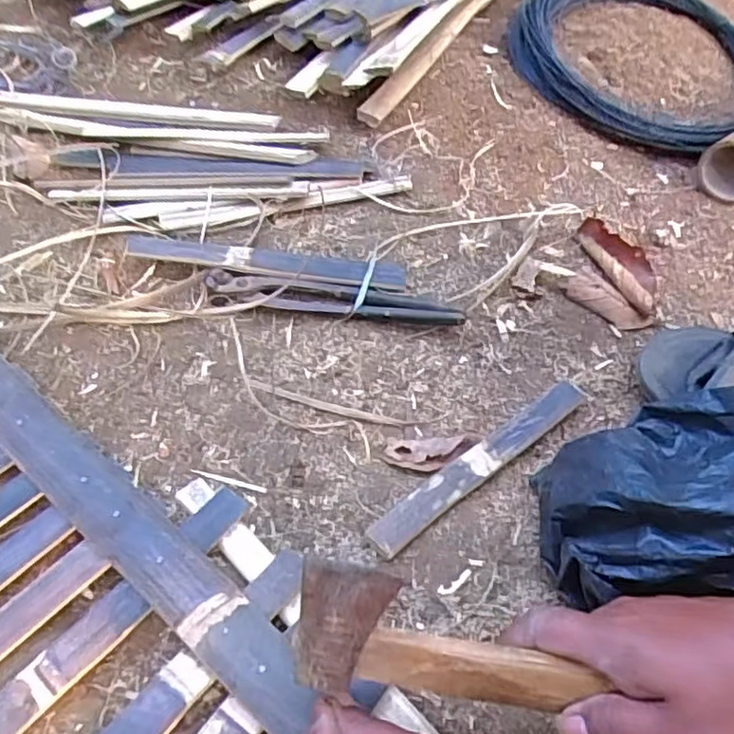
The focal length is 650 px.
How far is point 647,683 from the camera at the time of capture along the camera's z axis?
29.5 centimetres

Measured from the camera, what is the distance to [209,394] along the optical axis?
0.512m

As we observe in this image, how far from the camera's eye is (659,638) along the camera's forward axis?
303 mm

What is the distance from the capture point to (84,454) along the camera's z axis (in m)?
0.452

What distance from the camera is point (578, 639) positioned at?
0.316m

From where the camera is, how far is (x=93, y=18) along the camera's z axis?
0.749 metres

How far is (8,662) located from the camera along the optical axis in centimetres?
38.6

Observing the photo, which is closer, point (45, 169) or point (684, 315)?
point (684, 315)

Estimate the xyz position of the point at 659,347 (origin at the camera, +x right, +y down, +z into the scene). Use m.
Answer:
(0.237, -0.016, 0.530)

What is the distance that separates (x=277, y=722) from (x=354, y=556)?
0.380 feet

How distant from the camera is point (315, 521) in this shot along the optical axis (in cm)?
46.3

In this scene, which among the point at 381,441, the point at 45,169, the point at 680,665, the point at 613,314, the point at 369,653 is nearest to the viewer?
the point at 680,665

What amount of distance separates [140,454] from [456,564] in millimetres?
245

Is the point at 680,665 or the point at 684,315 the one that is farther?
the point at 684,315

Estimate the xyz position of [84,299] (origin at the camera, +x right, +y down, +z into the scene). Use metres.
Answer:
(-0.242, -0.058, 0.561)

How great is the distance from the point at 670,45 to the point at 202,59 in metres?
0.590

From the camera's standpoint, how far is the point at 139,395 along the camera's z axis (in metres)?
0.517

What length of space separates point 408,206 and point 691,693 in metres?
0.476

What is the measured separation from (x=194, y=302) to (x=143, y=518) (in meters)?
0.210

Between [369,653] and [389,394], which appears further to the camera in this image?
[389,394]

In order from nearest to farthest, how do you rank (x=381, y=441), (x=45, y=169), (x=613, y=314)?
(x=381, y=441)
(x=613, y=314)
(x=45, y=169)

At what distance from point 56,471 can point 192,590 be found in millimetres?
130

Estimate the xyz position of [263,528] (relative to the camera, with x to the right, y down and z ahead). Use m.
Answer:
(-0.072, 0.113, 0.455)
